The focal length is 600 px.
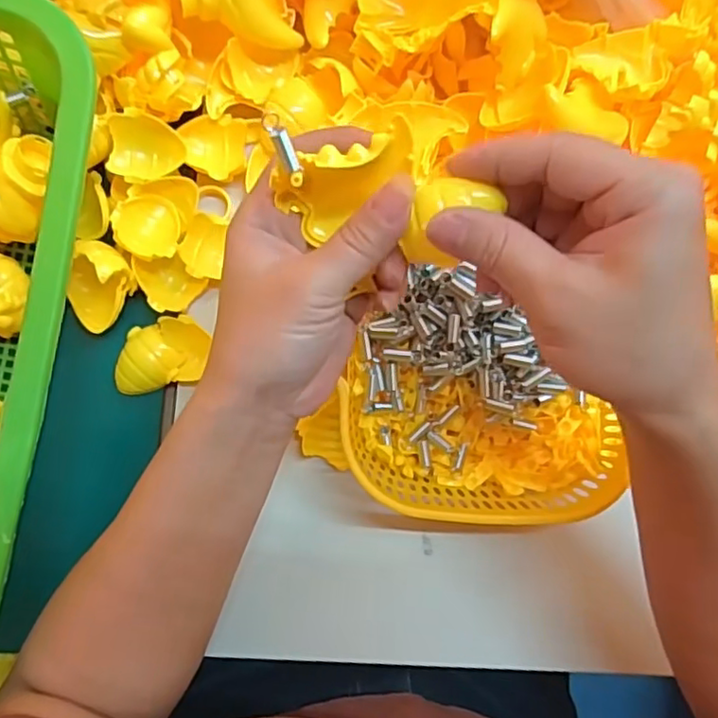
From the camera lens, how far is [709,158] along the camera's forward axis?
13.76 inches

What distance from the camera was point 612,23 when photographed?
1.264ft

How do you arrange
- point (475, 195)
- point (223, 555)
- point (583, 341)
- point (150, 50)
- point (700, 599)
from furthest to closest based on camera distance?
point (150, 50) → point (223, 555) → point (700, 599) → point (475, 195) → point (583, 341)

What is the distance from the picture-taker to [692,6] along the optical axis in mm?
395

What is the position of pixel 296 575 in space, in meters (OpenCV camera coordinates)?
(-0.040, 0.139, 0.374)

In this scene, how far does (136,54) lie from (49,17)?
6.1 cm

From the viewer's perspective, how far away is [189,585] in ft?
0.944

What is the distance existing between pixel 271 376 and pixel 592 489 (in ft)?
0.667

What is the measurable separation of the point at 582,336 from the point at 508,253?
0.128 feet

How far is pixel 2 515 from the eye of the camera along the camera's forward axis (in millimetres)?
265

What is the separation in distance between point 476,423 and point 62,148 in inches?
10.39

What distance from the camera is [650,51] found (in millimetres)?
378

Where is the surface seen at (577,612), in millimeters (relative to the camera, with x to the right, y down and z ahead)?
(144, 169, 394)

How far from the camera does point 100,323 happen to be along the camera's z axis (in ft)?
1.181

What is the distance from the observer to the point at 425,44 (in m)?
0.347

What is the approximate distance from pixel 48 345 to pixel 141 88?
165 millimetres

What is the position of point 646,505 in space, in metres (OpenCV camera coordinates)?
(0.129, 0.067, 0.273)

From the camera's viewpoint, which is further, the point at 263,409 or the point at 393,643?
the point at 393,643

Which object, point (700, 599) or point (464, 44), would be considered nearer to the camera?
point (700, 599)

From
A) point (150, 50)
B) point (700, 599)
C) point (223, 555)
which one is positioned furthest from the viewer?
point (150, 50)

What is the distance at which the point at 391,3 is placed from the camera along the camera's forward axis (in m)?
0.359

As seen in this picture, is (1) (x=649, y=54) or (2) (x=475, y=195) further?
(1) (x=649, y=54)

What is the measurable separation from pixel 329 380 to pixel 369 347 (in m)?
0.064
